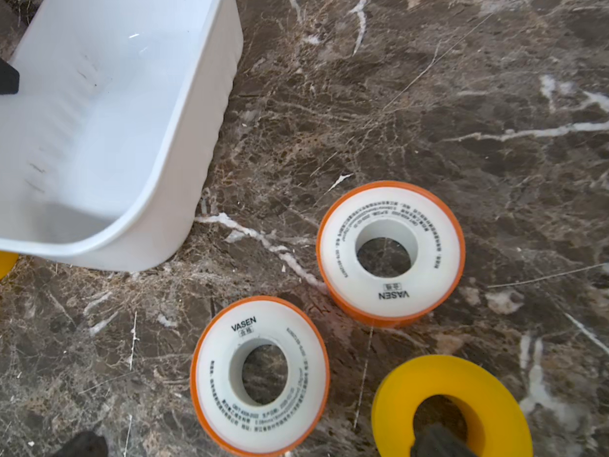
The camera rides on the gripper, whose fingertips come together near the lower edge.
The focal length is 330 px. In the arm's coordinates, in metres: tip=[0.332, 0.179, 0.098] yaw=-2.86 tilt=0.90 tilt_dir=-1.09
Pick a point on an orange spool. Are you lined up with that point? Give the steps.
Orange spool: pixel (260, 375)
Where the gripper would land, going straight down: (294, 433)
Gap right in the picture ≈ -0.023 m
Gap up in the picture ≈ 0.026 m
Picture right, in the arm's axes = (cos(yaw), sin(yaw)) = (cos(-2.86), sin(-2.86)) = (-0.961, -0.278)
Picture up, in the arm's axes = (-sin(yaw), cos(yaw)) = (0.278, -0.961)
Move = gap right * picture right + gap up * picture up = -0.023 * (-0.961, -0.278) + 0.026 * (0.278, -0.961) = (0.029, -0.019) m
Goal = tip + move = (0.332, 0.179) + (0.029, -0.019) = (0.361, 0.160) m
Distance to move = sqrt(0.029^2 + (-0.019)^2) = 0.035 m
Lined up (within 0.02 m)? 0.035 >= 0.02, so no
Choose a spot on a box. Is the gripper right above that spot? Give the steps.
Box: pixel (95, 118)
Where the gripper would land, going straight down: (294, 433)
Gap right in the picture ≈ -0.170 m
Gap up in the picture ≈ 0.228 m
Picture right, in the arm's axes = (cos(yaw), sin(yaw)) = (cos(-2.86), sin(-2.86)) = (-0.961, -0.278)
Picture up, in the arm's axes = (-sin(yaw), cos(yaw)) = (0.278, -0.961)
Move = gap right * picture right + gap up * picture up = -0.170 * (-0.961, -0.278) + 0.228 * (0.278, -0.961) = (0.227, -0.172) m
Goal = tip + move = (0.332, 0.179) + (0.227, -0.172) = (0.559, 0.007) m
Distance to move = sqrt(0.227^2 + (-0.172)^2) = 0.285 m
Lined up (within 0.02 m)? 0.285 >= 0.02, so no
